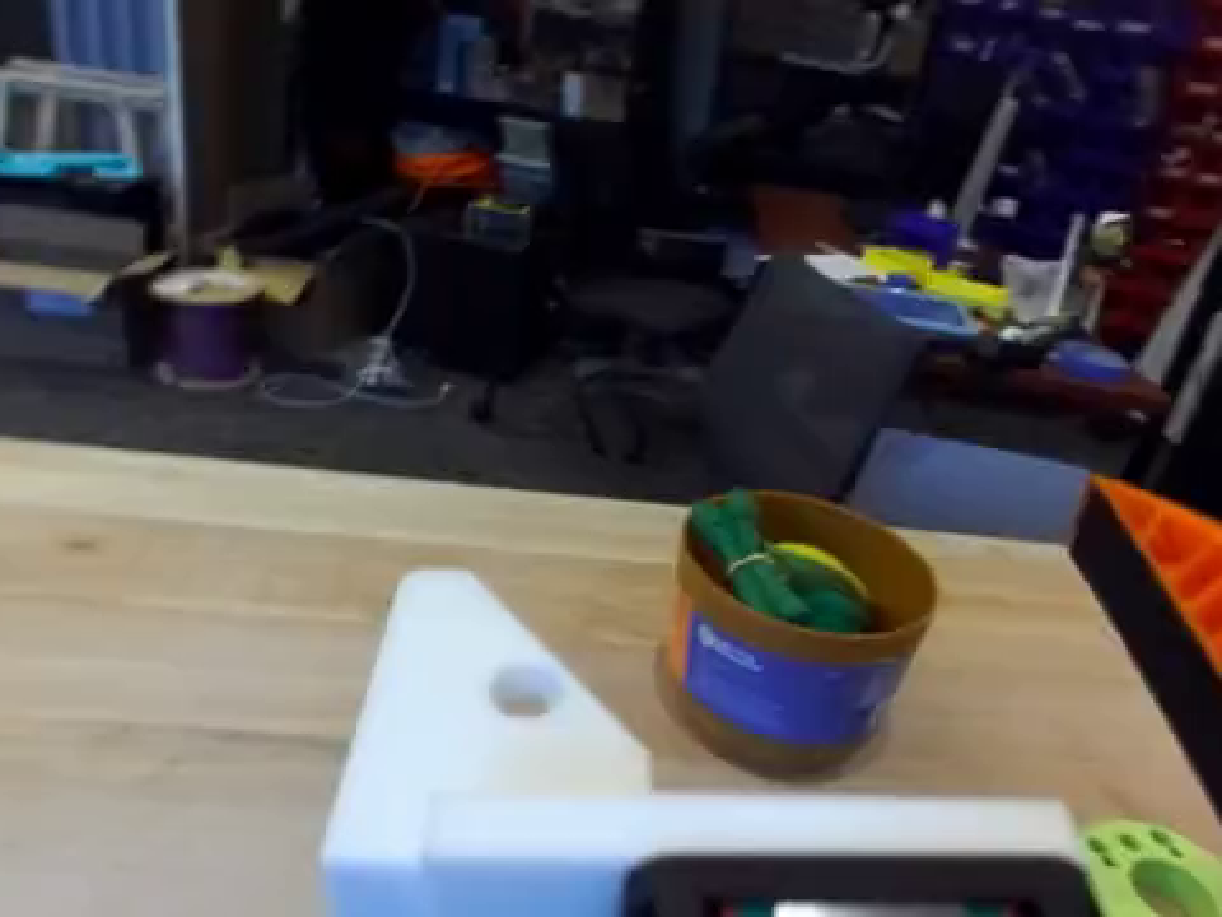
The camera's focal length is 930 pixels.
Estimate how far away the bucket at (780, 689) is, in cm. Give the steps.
Real size ≈ 12.0 cm
Edges: (677, 582), (898, 687)
Apparent size = √((898 − 677)² + (687 − 582)²) = 245 px
Depth = focal length × real size / apparent size = 930 × 12.0 / 245 = 45.6 cm
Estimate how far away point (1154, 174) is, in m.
3.101
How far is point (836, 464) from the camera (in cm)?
133.4
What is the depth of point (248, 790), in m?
0.416
